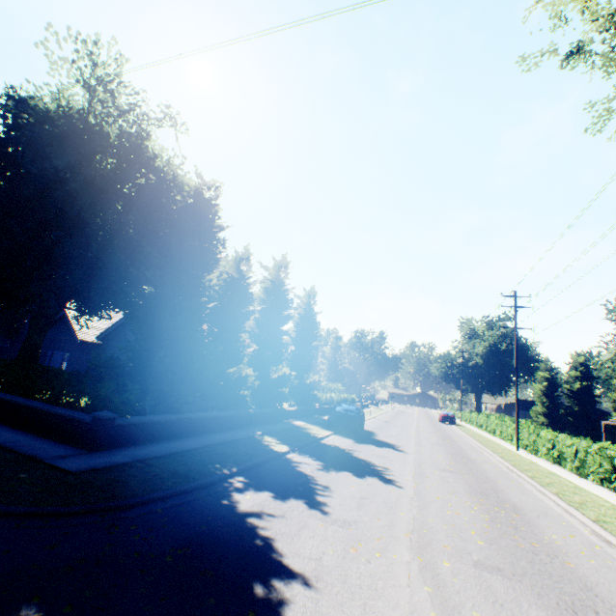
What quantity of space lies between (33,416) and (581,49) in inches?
901

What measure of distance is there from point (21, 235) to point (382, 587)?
12753mm

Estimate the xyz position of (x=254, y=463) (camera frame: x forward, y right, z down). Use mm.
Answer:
(9029, -1573, 4560)

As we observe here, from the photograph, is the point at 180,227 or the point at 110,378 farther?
the point at 180,227

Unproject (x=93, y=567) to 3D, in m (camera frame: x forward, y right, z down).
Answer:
(3.77, -2.63, 3.17)

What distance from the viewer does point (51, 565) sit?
12.1 feet

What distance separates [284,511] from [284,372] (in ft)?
42.9

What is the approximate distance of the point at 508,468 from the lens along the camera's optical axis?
1497 centimetres

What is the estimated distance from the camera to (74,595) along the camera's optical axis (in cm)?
330

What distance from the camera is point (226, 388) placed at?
14449mm

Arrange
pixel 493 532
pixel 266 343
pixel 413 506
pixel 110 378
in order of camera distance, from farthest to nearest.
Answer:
pixel 266 343, pixel 110 378, pixel 413 506, pixel 493 532

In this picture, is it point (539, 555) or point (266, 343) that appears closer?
point (539, 555)

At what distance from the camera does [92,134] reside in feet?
38.7

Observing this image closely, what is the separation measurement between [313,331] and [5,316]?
2637 cm

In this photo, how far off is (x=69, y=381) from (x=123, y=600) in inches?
326

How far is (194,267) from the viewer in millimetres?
12333

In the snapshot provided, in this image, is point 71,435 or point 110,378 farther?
point 110,378

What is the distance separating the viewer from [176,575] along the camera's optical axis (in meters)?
3.84

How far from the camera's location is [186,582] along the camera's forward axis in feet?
12.3

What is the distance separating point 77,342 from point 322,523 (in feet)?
73.3

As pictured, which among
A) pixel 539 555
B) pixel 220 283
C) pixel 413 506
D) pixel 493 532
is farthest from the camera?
pixel 220 283

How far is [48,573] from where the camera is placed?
140 inches

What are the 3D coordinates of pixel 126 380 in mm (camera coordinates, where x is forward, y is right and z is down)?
(9433, -5537, 2229)
